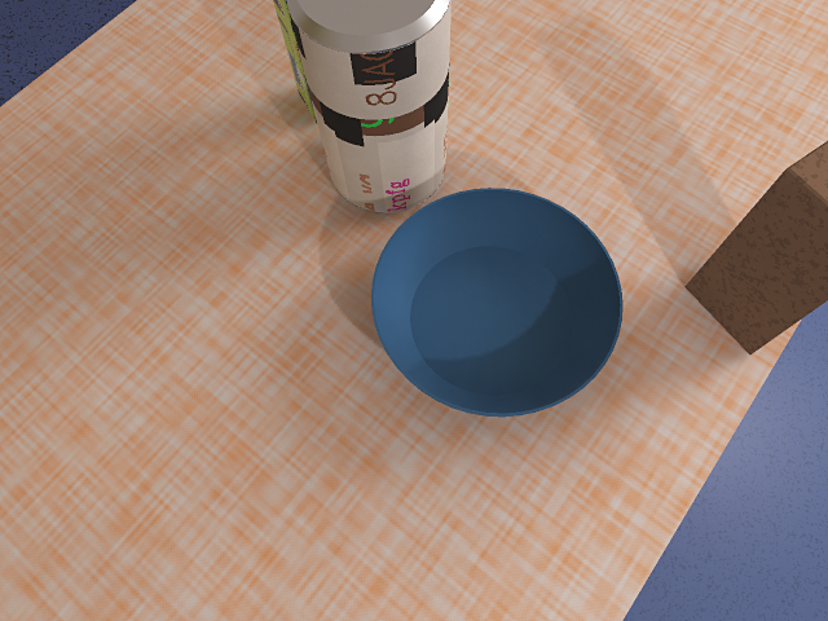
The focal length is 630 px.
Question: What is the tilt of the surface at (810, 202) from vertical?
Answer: about 0°

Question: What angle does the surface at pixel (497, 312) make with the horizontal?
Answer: about 0°

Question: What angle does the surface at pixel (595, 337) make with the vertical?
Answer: about 31°

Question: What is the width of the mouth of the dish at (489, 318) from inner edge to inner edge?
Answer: about 11.3cm

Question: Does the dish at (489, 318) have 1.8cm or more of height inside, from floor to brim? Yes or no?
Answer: yes

